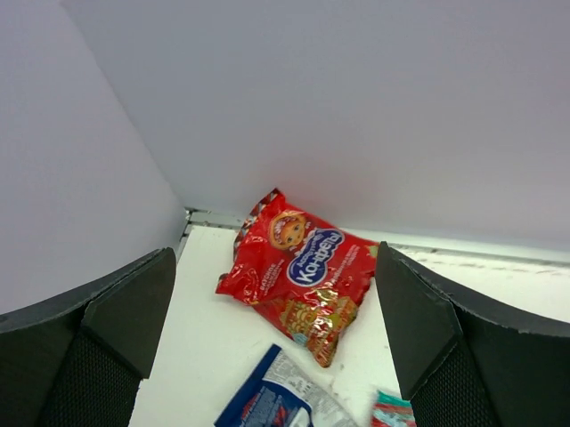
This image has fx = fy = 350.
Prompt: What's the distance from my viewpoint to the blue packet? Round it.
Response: 42 cm

